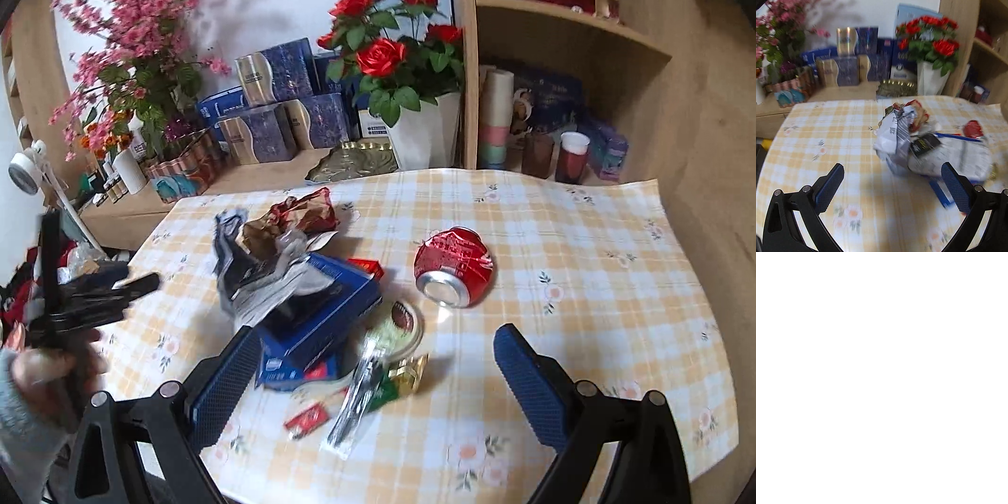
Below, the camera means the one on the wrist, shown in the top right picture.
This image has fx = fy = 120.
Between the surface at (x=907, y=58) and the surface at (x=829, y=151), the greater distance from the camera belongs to the surface at (x=907, y=58).
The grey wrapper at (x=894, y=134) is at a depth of 22.2 centimeters.
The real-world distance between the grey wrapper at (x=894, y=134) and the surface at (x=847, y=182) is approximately 14.6 centimeters.
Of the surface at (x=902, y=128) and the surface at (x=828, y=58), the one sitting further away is the surface at (x=828, y=58).
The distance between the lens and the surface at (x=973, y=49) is 56.3 centimeters.
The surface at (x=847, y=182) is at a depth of 23.1 centimeters.
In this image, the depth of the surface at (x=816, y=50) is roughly 54.2 centimeters.
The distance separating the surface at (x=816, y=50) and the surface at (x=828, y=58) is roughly 13.1 centimeters.
